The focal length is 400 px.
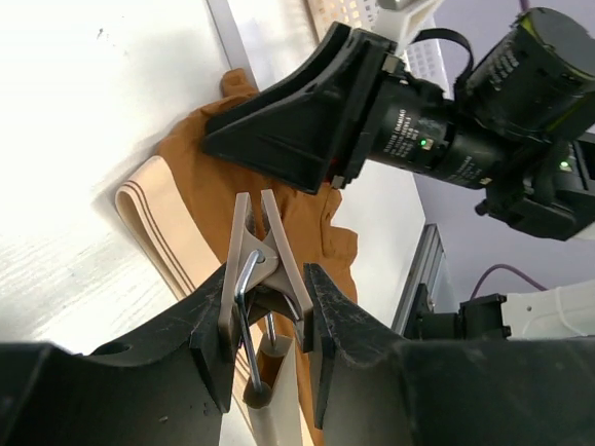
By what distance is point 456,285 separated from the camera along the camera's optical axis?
90.7 cm

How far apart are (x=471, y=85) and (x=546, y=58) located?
4.4cm

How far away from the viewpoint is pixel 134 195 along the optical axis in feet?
0.712

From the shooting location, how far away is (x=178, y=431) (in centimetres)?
6.5

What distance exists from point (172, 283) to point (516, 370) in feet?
0.758

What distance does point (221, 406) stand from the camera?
0.096m

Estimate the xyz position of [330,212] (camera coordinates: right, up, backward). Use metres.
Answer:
(0.032, 0.010, -0.394)

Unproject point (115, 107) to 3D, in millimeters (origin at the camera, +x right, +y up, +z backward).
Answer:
(-105, 67, -228)

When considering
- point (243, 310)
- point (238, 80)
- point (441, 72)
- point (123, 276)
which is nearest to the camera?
point (243, 310)

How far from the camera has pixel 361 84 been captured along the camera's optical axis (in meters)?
0.232

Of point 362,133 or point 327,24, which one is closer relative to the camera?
point 362,133

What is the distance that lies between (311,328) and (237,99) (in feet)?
0.794

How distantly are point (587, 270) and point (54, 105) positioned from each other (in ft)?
3.000

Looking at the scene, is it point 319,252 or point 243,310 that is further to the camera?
point 319,252

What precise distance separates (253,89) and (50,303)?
0.217 metres

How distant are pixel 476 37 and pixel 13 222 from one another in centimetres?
73.1

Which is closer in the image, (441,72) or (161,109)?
(161,109)

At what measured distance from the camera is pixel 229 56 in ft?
1.068

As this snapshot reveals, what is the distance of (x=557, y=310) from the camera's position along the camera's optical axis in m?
0.485

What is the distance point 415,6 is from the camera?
9.34 inches

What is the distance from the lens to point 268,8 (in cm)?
40.2

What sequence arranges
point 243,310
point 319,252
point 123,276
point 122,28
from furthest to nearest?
point 319,252, point 122,28, point 123,276, point 243,310

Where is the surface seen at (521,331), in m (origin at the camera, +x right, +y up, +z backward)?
(0.285, -0.138, -0.514)
